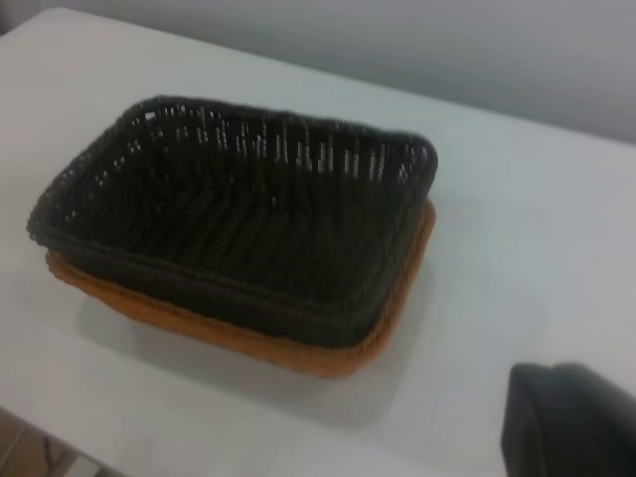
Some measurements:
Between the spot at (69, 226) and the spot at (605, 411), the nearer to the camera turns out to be the spot at (605, 411).
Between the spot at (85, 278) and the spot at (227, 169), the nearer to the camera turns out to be the spot at (85, 278).
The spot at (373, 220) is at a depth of 21.8 in.
